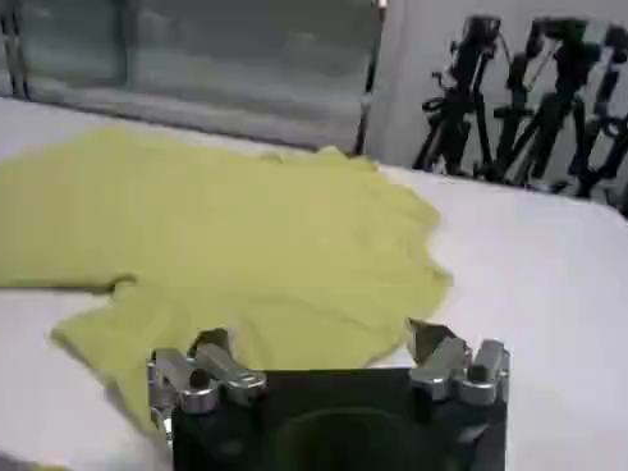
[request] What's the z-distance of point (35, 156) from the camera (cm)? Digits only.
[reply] 43.6
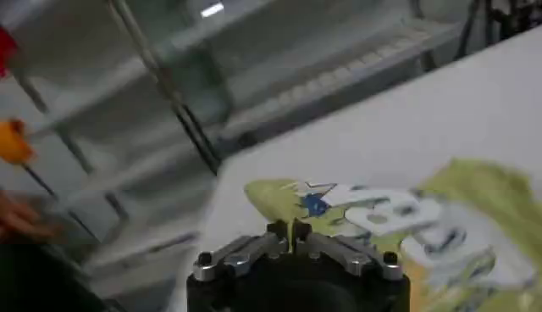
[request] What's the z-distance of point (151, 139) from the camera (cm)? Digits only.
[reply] 147.9
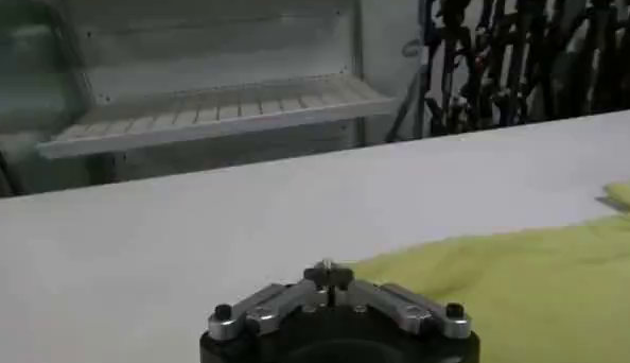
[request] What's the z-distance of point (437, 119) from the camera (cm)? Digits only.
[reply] 112.6
